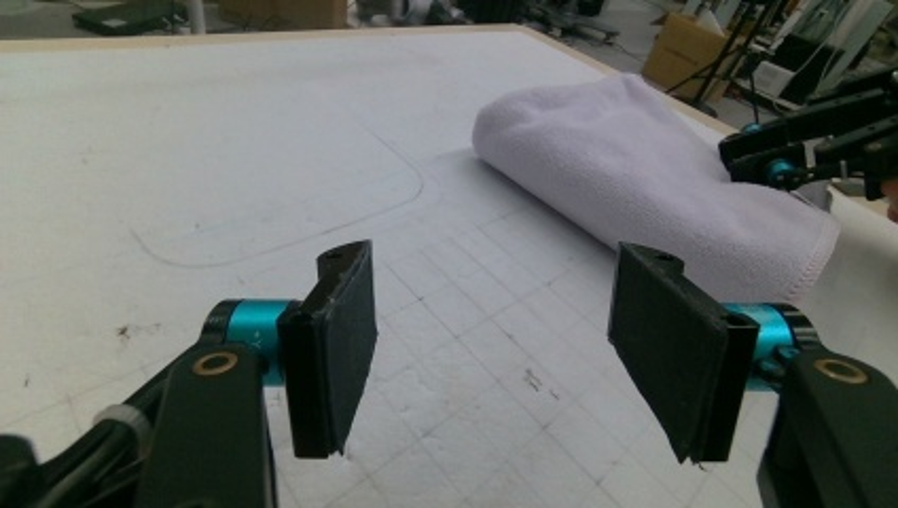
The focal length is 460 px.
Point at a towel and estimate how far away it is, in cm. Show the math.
Pixel: (594, 144)
Endpoints: (522, 92), (808, 289)
Size in pixels = sqrt((808 - 522)^2 + (289 - 92)^2) = 347 px
Real size: about 17.5 cm
Distance from the camera = focal length * real size / size in pixels = 460 * 17.5 / 347 = 23.2 cm
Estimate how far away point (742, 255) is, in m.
0.20
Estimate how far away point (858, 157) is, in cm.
25.3
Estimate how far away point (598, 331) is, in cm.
20.4
